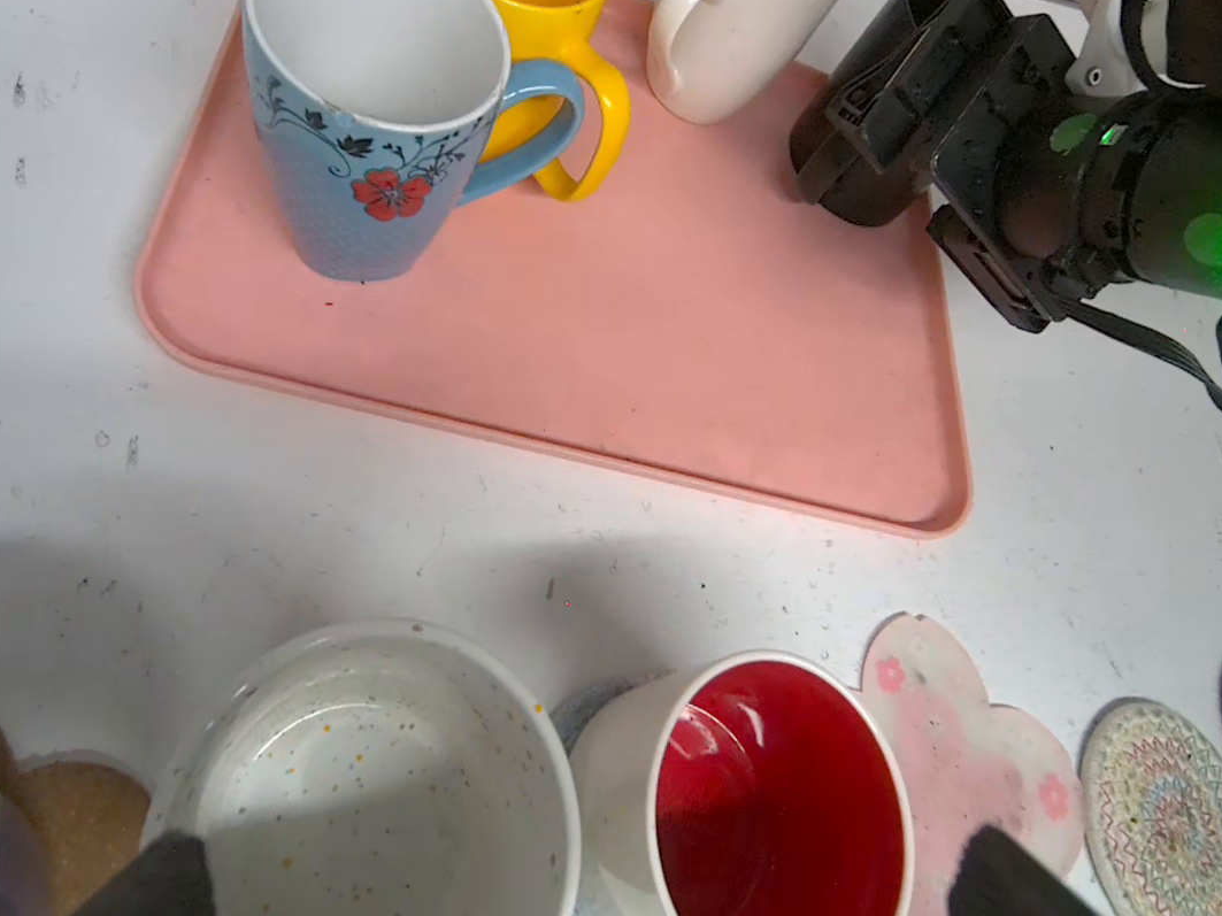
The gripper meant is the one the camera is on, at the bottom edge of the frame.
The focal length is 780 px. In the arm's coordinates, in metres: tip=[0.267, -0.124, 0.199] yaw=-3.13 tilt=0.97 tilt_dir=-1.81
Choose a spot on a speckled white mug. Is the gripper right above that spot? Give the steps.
Speckled white mug: at (387, 861)
Going straight down, the gripper lands at: (384, 849)
Gap right in the picture: about 0.002 m
Gap up in the picture: about -0.003 m
Picture right, in the arm's axes = (cos(yaw), sin(yaw)) = (cos(-3.13), sin(-3.13)) = (-1.000, -0.012)
Picture up, in the arm's axes = (-sin(yaw), cos(yaw)) = (0.012, -1.000)
Move = gap right * picture right + gap up * picture up = 0.002 * (-1.000, -0.012) + (-0.003) * (0.012, -1.000) = (-0.002, 0.003) m
Target = tip + move = (0.267, -0.124) + (-0.002, 0.003) = (0.265, -0.121) m
Length of the move = sqrt((-0.002)^2 + 0.003^2) = 0.004 m
Lined up (within 0.02 m)? 0.004 < 0.02, so yes
